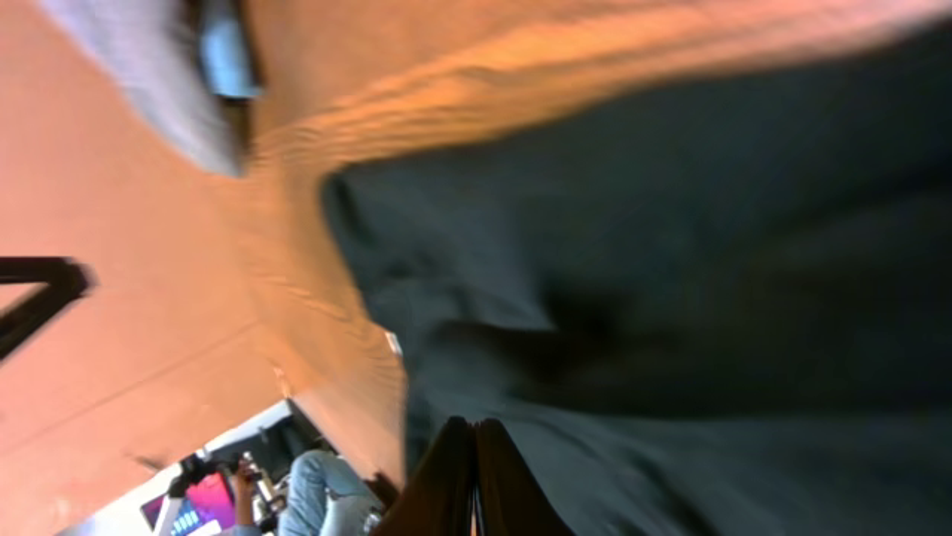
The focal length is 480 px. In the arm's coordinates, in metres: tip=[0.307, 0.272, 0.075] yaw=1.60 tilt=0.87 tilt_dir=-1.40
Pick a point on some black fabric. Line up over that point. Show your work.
Black fabric: at (652, 273)
Where the gripper would land: (693, 289)
Error right in the image ≈ -0.014 m
Error up in the image ≈ -0.002 m
Image right, in the arm's axes = (cos(yaw), sin(yaw)) = (cos(1.60), sin(1.60)) = (-0.029, 1.000)
Image up, in the arm's axes = (-sin(yaw), cos(yaw)) = (-1.000, -0.029)
Move = error right * image right + error up * image up = -0.014 * (-0.029, 1.000) + (-0.002) * (-1.000, -0.029) = (0.002, -0.014) m
New position = tip + move = (0.307, 0.272) + (0.002, -0.014) = (0.309, 0.258) m
Distance to move = sqrt(0.002^2 + (-0.014)^2) = 0.014 m
Already lined up (within 0.02 m)? 0.014 < 0.02, so yes
